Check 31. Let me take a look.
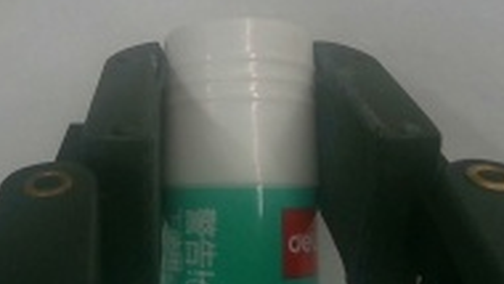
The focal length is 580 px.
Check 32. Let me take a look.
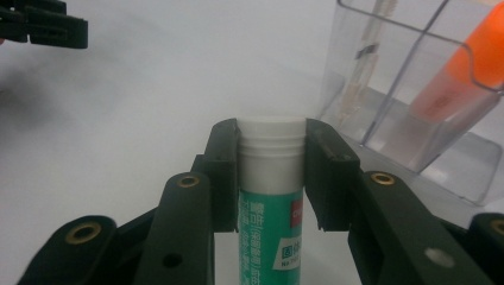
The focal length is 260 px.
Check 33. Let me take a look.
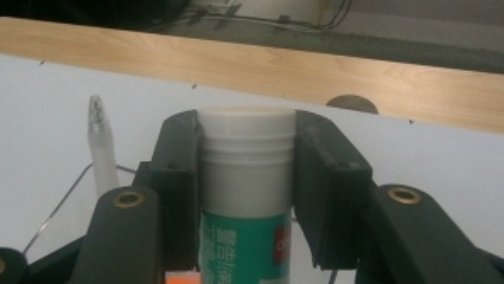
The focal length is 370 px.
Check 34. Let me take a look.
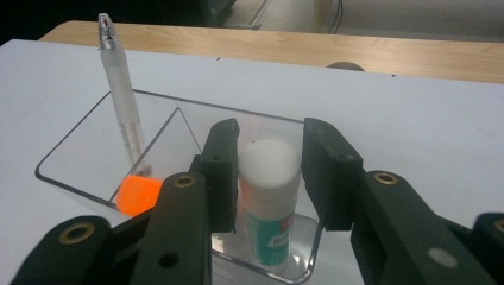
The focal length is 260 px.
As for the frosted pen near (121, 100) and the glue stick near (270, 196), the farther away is the frosted pen.
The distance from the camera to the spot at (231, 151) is 8.1 cm.
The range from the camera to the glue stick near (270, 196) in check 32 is 9.3 cm.
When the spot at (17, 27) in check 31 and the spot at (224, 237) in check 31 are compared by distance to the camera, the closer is the spot at (224, 237) in check 31.
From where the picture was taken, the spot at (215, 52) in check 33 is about 44.0 cm away.
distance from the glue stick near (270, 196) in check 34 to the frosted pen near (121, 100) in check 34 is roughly 9.5 cm
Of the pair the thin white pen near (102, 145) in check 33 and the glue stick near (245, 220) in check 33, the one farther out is the thin white pen.
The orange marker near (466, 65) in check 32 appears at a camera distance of 10.9 cm.
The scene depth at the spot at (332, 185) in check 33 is 7.7 cm.
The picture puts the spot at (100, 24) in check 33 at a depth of 148.5 cm.
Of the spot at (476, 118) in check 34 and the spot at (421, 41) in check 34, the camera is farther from the spot at (421, 41) in check 34.
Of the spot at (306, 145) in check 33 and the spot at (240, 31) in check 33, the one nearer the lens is the spot at (306, 145) in check 33.
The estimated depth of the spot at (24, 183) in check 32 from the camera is 20.8 cm.
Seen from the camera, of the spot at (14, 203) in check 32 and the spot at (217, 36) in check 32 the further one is the spot at (217, 36) in check 32.
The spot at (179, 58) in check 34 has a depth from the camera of 34.2 cm.
